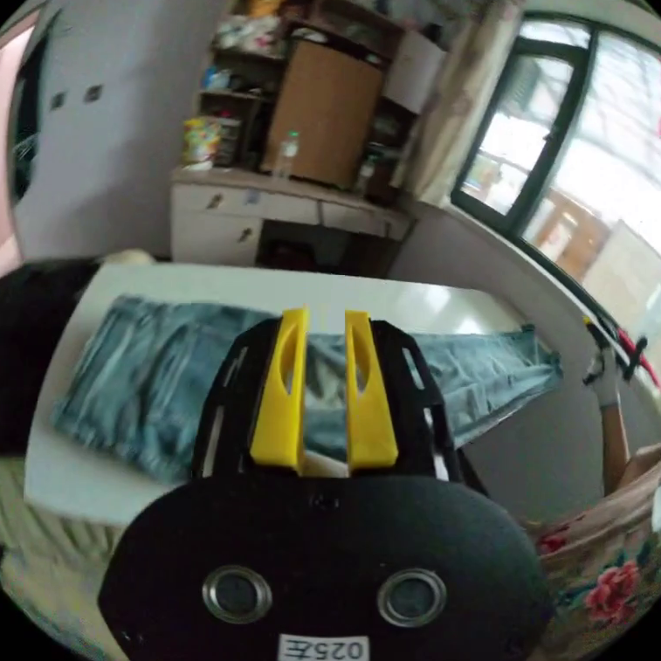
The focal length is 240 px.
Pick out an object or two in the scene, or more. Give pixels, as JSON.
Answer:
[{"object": "white board", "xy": [174, 288]}, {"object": "blue jeans", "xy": [139, 373]}]

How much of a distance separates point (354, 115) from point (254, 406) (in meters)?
1.430

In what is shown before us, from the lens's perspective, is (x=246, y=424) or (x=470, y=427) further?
(x=470, y=427)

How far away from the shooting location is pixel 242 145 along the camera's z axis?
1.006 meters

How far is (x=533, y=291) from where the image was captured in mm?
780

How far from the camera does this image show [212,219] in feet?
3.108

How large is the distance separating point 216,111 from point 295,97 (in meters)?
0.423

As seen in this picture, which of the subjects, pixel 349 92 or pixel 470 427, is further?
pixel 349 92

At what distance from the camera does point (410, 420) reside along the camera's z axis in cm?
7.2

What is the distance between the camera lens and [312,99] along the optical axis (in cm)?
83.6

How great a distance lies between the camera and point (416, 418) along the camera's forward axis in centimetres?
7.2

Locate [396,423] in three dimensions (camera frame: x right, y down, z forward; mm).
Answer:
(20, 29, 71)

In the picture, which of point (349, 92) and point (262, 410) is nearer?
point (262, 410)

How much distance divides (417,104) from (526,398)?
1531mm

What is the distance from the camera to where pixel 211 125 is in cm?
83.1

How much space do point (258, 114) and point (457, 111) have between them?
985 mm

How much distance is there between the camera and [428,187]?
1.014m

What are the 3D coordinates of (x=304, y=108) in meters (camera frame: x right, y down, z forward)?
(-0.135, -1.051, 0.859)
